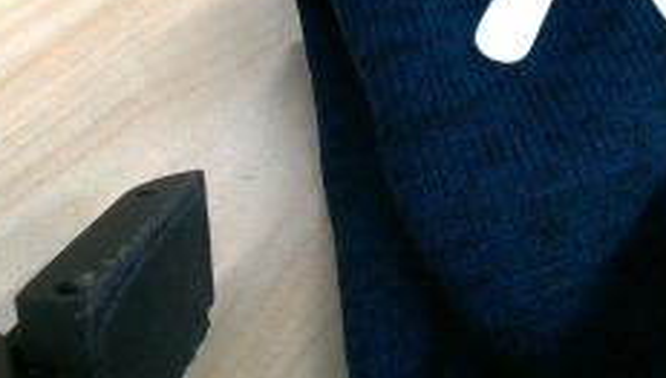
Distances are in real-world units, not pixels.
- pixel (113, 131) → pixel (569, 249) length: 90mm.
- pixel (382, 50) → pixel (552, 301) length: 47mm.
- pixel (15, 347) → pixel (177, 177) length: 32mm.
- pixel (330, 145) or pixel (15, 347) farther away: Pixel (330, 145).
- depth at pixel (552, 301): 94mm.
